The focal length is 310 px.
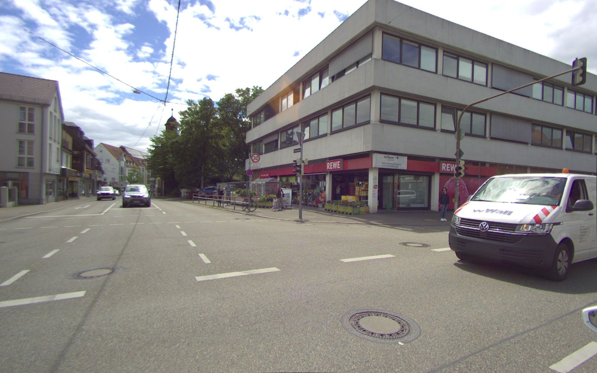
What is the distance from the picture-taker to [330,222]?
13.7 meters

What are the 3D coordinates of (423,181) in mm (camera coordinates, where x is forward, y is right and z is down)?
(21383, 8569, -484)

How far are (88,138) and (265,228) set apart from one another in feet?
169

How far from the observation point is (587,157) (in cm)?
2860

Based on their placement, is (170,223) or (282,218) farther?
(282,218)

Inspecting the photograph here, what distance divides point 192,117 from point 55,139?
18231 millimetres

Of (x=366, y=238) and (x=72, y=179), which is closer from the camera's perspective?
(x=366, y=238)

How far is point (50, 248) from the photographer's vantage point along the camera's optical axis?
273 inches

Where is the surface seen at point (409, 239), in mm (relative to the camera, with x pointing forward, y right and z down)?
(9184, 3277, 1463)

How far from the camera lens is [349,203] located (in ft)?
60.5

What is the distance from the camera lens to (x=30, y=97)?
2486 cm

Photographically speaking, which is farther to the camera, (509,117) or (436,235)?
(509,117)

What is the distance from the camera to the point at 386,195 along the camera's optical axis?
915 inches

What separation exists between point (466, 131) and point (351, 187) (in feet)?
29.9

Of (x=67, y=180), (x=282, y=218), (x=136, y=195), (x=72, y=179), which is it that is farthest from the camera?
(x=72, y=179)

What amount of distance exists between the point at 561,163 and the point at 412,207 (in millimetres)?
16806

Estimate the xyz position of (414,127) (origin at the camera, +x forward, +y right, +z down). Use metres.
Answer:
(19.20, 7.14, -3.66)

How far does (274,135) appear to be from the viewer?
3354 cm

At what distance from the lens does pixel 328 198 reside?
20.8m

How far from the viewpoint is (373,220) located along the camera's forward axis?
1450 cm

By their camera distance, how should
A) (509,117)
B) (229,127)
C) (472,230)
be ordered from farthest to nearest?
(229,127) → (509,117) → (472,230)

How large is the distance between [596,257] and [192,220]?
1320 cm

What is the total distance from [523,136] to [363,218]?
18.9 meters
